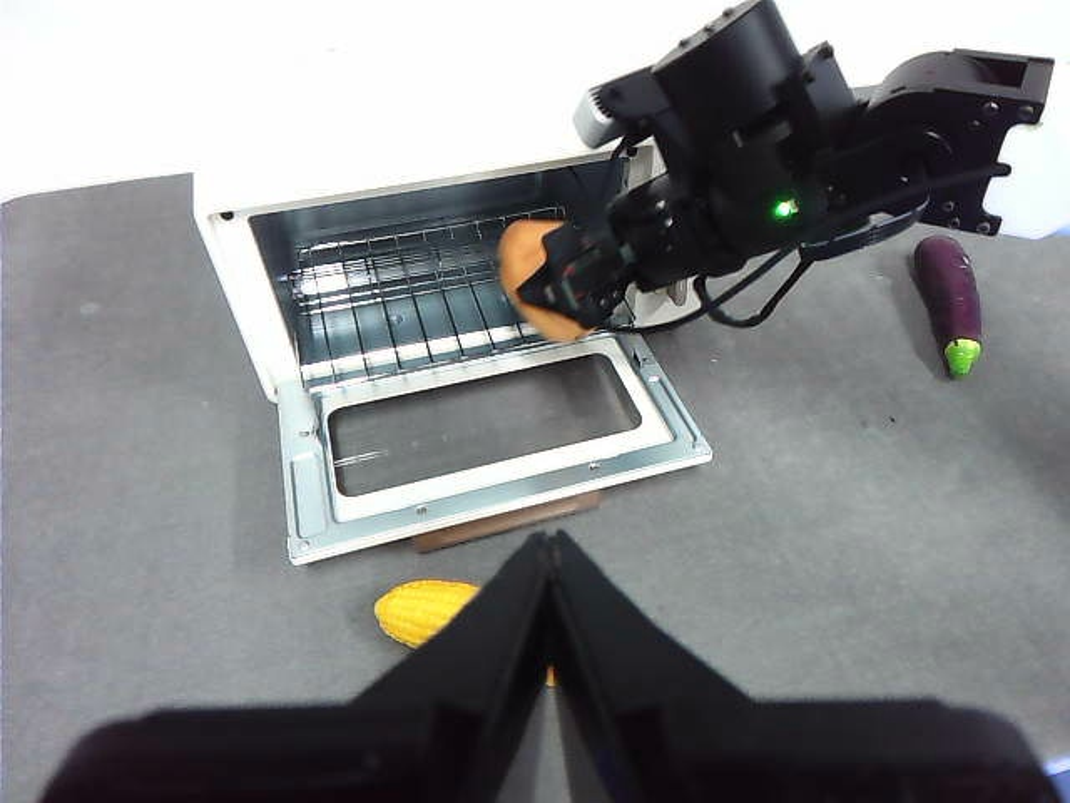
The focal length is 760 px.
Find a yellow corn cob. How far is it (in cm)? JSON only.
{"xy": [413, 609], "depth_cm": 46.2}
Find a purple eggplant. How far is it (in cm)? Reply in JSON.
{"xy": [945, 283], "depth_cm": 66.5}
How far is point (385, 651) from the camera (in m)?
0.480
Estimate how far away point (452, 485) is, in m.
0.510
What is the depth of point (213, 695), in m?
0.463
